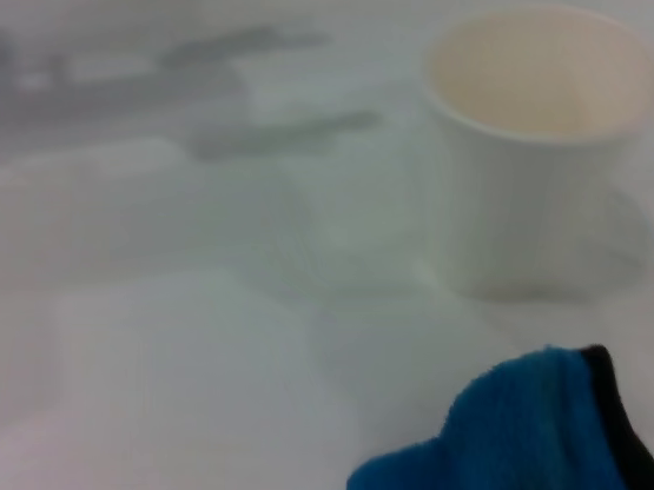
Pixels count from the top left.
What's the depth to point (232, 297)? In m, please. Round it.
0.25 m.
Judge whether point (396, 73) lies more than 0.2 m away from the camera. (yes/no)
Yes.
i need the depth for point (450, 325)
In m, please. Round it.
0.25 m.
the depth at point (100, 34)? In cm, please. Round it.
36 cm.
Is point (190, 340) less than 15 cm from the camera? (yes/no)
No.
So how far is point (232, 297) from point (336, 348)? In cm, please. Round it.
4 cm.
